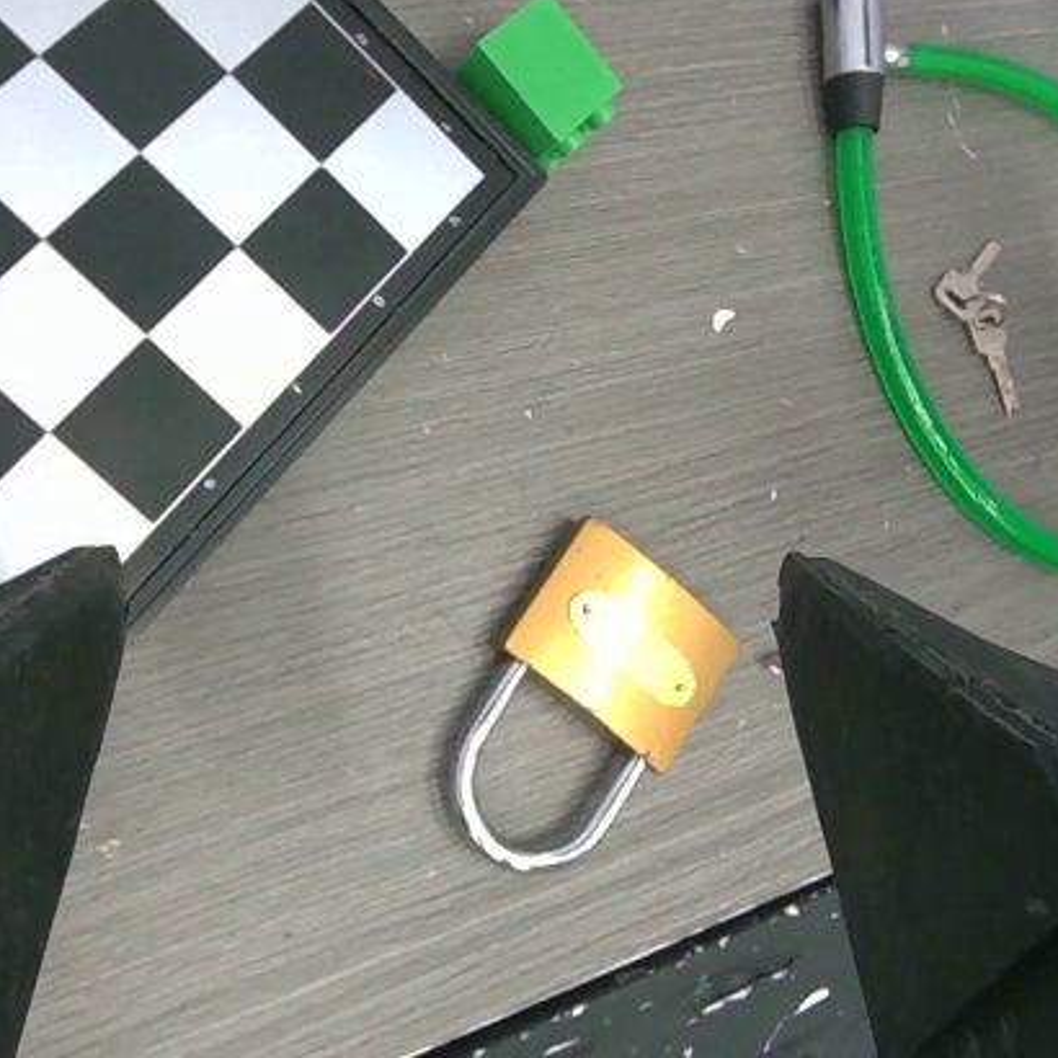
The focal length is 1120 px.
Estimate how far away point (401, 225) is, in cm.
32.4
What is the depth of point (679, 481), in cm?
37.0
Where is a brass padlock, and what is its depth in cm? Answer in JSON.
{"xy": [615, 633], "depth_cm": 33.5}
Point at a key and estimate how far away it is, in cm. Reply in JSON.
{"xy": [987, 334], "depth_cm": 42.5}
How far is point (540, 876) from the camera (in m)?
0.334
